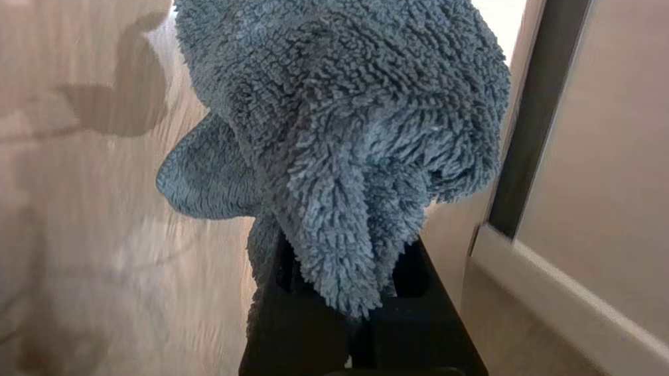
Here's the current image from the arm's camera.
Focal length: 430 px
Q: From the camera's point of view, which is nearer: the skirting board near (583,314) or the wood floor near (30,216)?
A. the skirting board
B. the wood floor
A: B. the wood floor
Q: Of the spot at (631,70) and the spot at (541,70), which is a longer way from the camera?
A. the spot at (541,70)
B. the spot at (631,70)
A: A. the spot at (541,70)
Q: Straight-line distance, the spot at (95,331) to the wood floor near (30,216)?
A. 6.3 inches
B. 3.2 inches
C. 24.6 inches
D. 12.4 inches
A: A. 6.3 inches
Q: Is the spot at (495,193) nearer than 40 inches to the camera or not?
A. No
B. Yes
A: B. Yes
